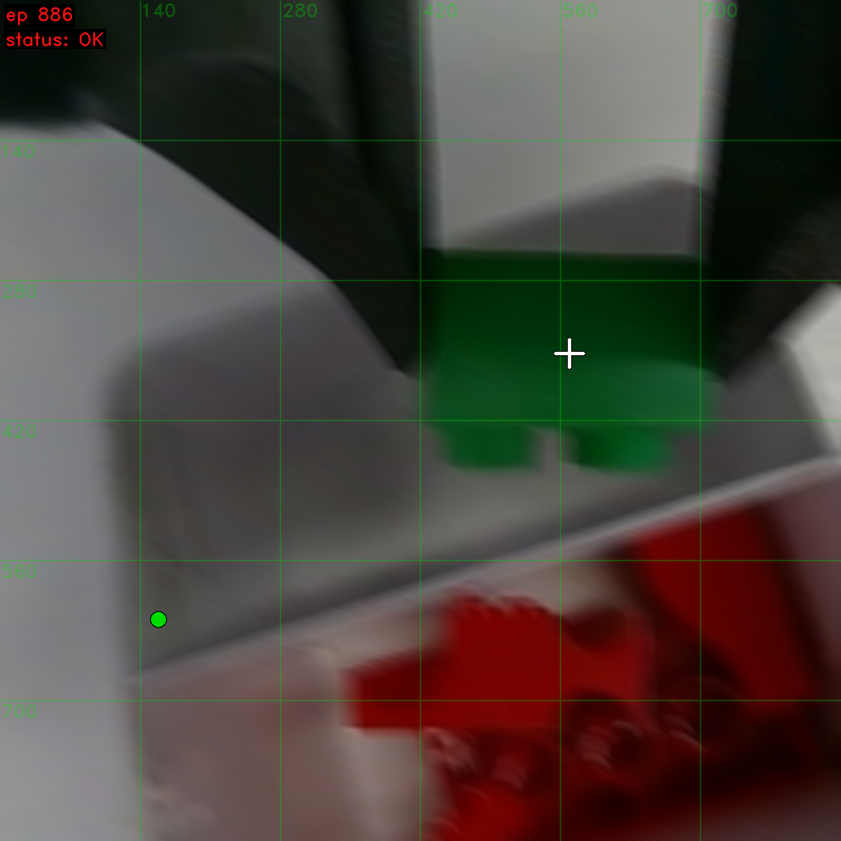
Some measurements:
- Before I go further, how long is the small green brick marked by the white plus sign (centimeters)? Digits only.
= 3.1
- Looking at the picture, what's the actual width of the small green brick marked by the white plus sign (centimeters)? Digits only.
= 1.9
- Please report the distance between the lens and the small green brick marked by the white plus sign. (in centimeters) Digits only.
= 13.3
